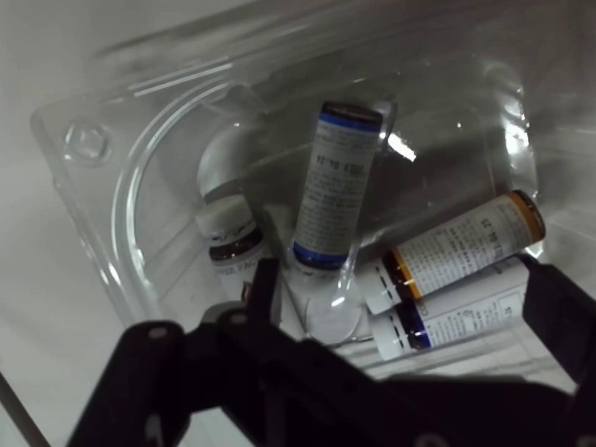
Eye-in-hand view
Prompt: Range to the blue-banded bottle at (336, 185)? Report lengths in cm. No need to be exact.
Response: 17 cm

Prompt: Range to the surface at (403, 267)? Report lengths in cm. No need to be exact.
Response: 18 cm

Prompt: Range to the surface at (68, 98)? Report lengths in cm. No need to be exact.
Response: 18 cm

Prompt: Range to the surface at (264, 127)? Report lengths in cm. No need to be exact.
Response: 19 cm

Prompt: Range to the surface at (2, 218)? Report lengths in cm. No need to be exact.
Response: 20 cm

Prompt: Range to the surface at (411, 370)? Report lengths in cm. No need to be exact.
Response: 22 cm

